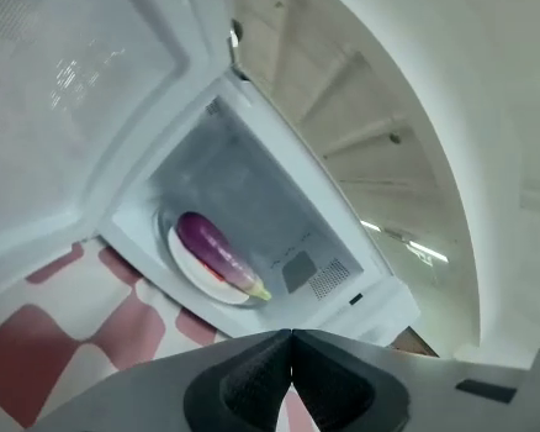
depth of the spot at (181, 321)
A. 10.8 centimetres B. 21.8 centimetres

B

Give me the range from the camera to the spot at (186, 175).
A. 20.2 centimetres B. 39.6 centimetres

B

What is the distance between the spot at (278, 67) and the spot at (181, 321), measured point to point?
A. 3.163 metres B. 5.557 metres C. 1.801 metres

B

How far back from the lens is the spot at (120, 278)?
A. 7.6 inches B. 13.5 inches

A

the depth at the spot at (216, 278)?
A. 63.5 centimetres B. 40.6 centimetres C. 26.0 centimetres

C

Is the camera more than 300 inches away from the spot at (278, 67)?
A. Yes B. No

B

